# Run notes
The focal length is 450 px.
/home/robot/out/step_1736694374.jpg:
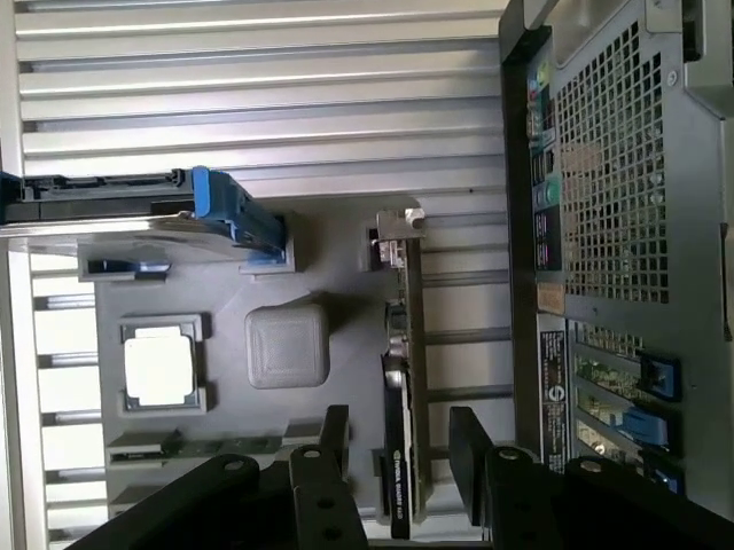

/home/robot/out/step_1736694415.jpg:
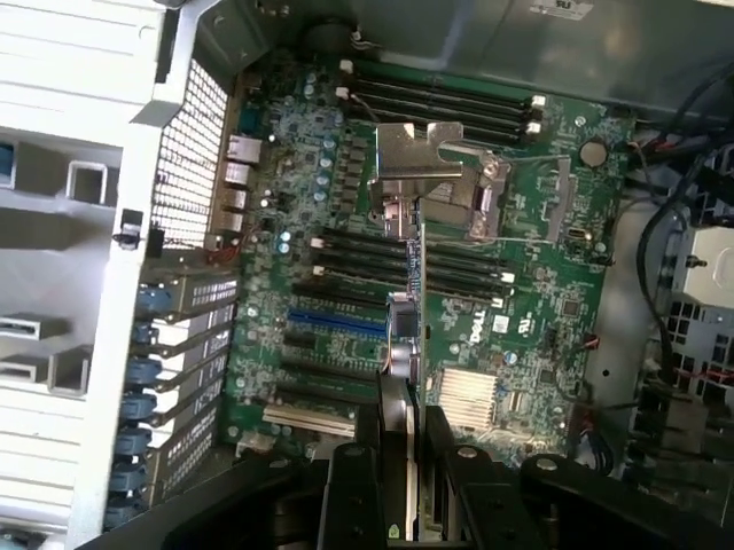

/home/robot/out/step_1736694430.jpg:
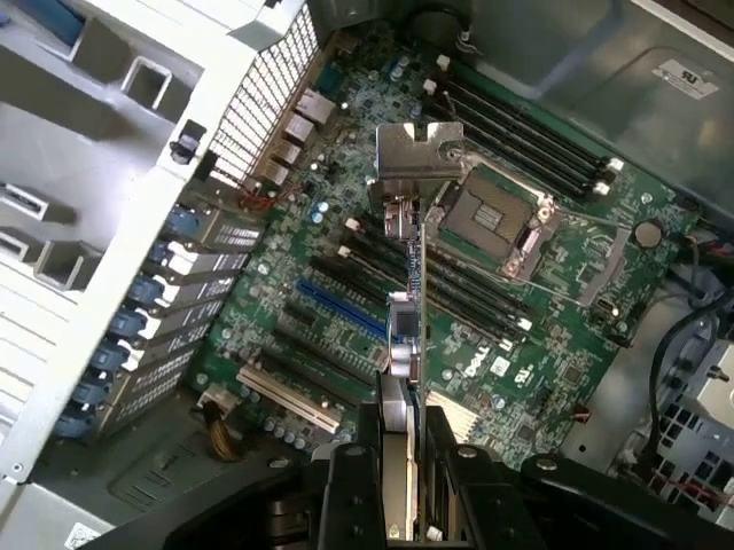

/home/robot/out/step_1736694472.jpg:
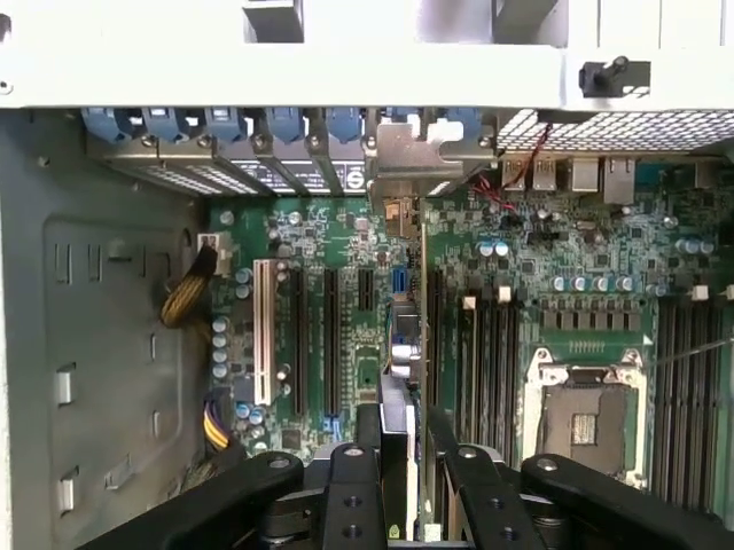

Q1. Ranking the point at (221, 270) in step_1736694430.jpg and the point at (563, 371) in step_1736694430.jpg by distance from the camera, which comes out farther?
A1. point at (563, 371) in step_1736694430.jpg

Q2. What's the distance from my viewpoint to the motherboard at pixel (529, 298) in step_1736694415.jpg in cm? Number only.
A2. 35.6

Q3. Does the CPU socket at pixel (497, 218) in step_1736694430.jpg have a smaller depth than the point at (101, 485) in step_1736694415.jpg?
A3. Nope.

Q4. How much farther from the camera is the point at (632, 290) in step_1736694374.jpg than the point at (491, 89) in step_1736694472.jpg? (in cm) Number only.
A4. 6.5

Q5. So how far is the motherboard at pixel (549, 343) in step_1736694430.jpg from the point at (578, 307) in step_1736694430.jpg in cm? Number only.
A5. 3.5

